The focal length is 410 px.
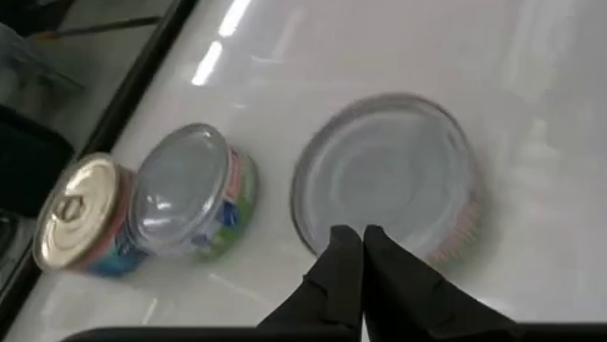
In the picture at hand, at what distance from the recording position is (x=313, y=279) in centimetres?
7.4

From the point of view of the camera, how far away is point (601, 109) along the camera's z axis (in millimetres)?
170

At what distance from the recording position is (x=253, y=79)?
316 mm

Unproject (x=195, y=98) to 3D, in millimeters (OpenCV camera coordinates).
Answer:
(-91, -61, 347)

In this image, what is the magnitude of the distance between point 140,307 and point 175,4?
298 mm

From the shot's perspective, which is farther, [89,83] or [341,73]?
[89,83]

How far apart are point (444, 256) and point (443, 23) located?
144 millimetres

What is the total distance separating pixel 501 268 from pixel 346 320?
0.131 metres

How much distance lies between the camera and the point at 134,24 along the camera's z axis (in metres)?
2.849

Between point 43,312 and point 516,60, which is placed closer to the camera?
point 516,60

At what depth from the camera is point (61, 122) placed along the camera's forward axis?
2.713m

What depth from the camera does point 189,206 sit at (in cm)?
23.8

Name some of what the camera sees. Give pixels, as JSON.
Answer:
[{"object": "silver-lidded can", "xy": [391, 181]}]

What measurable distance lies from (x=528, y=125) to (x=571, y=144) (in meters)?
0.020

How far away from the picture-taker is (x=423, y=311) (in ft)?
0.201

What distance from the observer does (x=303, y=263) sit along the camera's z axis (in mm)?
217

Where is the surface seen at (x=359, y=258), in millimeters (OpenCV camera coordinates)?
(12, 18, 84)

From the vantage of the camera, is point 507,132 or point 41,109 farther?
point 41,109
